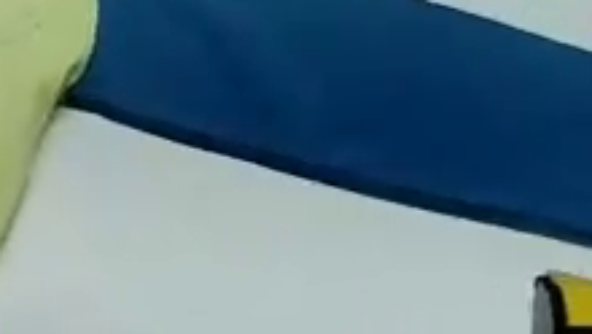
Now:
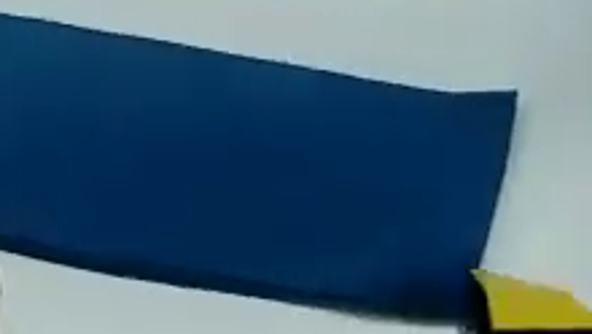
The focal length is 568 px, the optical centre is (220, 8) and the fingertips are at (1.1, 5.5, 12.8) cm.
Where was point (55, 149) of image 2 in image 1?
[361, 94]
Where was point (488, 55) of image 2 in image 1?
out of view
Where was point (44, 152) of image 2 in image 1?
[350, 96]
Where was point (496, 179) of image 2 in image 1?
out of view
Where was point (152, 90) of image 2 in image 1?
[447, 51]
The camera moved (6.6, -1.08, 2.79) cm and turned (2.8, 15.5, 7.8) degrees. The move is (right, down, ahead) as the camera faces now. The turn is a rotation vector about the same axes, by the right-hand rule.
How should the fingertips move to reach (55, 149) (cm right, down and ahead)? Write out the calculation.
In image 1: (361, 94)
Lens distortion: too large to triangulate
Estimated depth: about 21.0 cm
Right of the camera: about -6.4 cm
Down from the camera: about 5.5 cm
From the fingertips = (right, down, depth) - fingertips = (-6.4, 5.5, 21.0) - (1.1, 5.5, 12.8) = (-7.5, 0.0, 8.2) cm
If I closed now, would that point be between the fingertips? no
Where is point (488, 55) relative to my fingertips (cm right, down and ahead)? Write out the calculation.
In image 1: out of view, so can't triangulate
Estimated depth: about 19.9 cm
Right of the camera: about 10.2 cm
Down from the camera: about 1.8 cm
From the fingertips = (right, down, depth) - fingertips = (10.2, 1.8, 19.9) - (1.1, 5.5, 12.8) = (9.1, -3.7, 7.1) cm
If I closed now, would that point be between the fingertips? no
